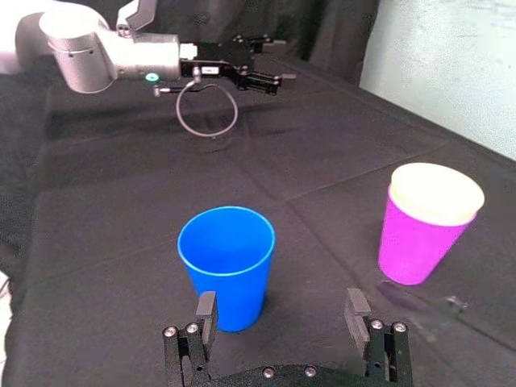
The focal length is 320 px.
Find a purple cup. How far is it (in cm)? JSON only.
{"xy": [422, 226], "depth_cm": 22.7}
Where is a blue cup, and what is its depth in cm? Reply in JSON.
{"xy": [226, 243], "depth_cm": 25.2}
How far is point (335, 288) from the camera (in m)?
0.277
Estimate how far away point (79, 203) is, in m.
0.366
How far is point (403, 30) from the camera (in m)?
0.851
